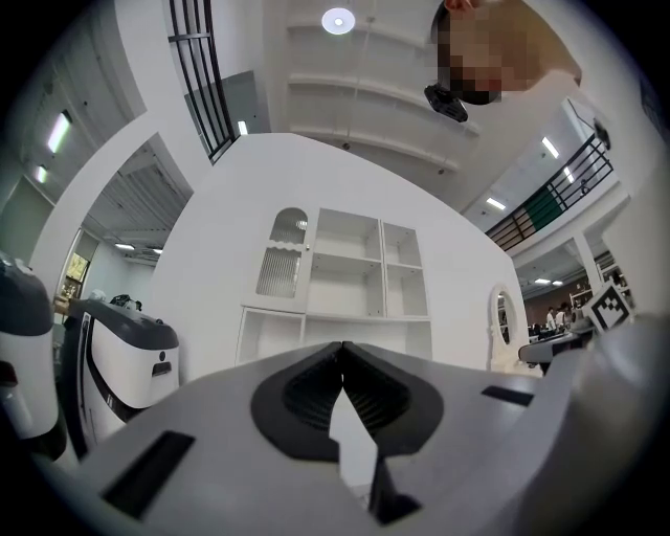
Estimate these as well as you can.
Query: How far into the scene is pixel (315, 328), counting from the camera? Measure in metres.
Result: 0.936 metres
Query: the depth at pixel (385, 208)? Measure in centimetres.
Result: 142.9 centimetres
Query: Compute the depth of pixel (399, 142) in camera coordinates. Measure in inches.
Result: 158.1 inches
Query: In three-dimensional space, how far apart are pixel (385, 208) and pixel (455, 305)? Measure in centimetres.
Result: 106.8 centimetres
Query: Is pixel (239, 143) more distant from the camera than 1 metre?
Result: yes
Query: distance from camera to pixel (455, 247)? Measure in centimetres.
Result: 139.7 centimetres
